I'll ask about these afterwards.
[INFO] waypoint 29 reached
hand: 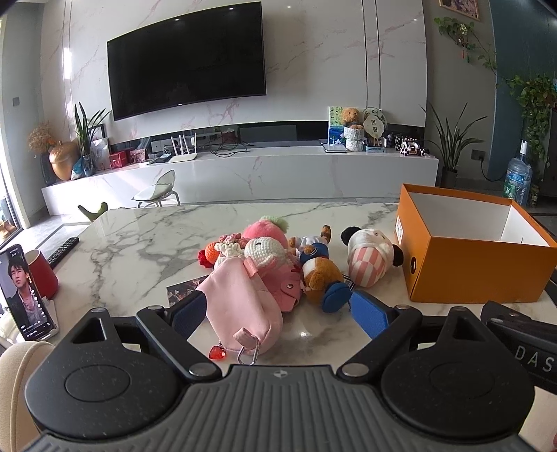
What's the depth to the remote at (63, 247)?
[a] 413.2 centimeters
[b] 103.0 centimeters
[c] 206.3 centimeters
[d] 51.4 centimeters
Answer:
d
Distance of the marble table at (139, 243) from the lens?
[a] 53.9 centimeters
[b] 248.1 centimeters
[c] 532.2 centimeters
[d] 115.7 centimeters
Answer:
a
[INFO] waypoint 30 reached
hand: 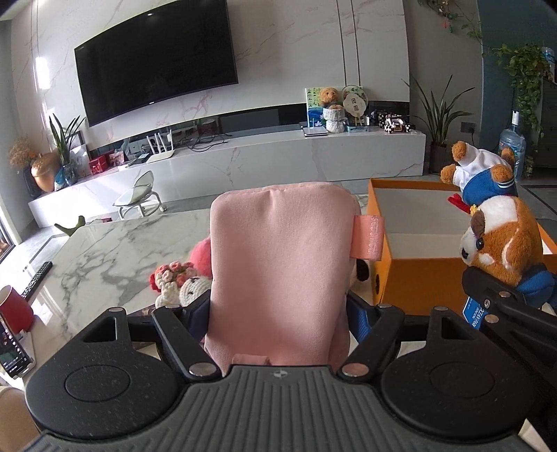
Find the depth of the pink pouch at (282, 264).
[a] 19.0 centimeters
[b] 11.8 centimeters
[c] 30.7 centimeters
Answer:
b
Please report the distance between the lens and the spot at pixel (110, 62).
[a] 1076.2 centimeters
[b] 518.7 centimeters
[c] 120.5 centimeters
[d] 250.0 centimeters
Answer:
c
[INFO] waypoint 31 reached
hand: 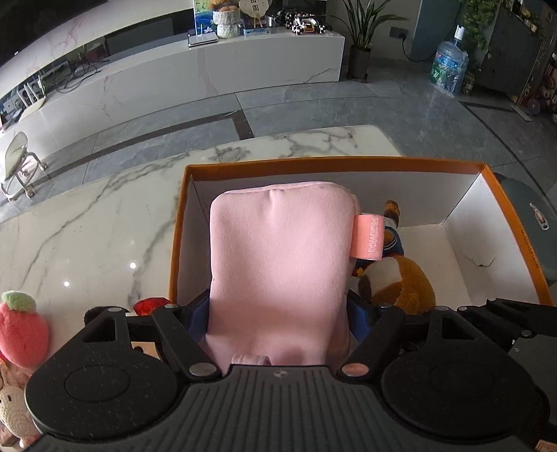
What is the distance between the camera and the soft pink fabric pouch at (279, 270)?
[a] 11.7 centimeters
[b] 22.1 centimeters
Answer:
a
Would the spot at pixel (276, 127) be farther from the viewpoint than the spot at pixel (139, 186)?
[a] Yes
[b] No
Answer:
a
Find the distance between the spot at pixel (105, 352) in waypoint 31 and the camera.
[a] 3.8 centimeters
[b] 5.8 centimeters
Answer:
b
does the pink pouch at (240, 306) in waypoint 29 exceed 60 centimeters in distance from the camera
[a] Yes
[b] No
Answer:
b
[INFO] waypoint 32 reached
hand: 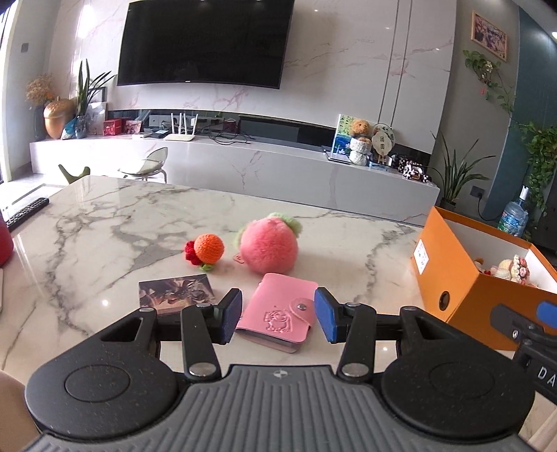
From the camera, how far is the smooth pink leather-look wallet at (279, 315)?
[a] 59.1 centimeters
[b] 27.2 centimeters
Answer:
b
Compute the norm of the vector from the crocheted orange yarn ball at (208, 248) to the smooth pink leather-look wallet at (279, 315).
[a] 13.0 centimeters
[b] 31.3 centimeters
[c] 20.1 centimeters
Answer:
a
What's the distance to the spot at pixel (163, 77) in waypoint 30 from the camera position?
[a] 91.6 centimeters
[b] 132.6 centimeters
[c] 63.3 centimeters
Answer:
b
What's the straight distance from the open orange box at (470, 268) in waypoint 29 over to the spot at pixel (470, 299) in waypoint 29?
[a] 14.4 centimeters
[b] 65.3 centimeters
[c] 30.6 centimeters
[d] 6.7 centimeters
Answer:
d
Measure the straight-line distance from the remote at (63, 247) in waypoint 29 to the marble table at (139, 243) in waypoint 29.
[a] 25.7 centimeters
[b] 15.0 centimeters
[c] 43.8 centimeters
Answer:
a
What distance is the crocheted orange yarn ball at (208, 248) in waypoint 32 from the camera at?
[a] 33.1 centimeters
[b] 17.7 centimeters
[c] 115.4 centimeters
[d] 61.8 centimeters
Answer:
a
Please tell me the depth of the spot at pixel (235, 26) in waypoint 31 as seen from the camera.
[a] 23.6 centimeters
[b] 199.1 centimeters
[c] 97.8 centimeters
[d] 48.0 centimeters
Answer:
c
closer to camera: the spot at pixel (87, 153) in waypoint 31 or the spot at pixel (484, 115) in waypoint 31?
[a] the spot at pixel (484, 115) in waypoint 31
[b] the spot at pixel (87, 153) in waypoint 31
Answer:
b
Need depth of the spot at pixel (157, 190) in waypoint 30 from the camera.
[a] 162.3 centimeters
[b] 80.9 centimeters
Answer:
a
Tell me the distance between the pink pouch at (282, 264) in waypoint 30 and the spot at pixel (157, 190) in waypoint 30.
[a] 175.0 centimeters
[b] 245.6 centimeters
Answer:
a
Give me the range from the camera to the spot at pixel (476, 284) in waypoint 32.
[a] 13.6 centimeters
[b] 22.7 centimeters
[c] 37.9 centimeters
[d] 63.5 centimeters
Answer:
b
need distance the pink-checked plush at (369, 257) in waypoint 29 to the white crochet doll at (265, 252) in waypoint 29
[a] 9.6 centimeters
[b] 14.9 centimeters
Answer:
b
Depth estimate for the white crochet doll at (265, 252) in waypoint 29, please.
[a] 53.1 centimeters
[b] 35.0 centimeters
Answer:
b
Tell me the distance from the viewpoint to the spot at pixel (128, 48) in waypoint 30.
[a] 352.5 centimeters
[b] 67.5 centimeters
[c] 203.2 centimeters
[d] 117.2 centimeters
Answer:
d
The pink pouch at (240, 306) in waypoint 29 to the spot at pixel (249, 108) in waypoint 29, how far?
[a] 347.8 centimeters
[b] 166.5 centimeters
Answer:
b
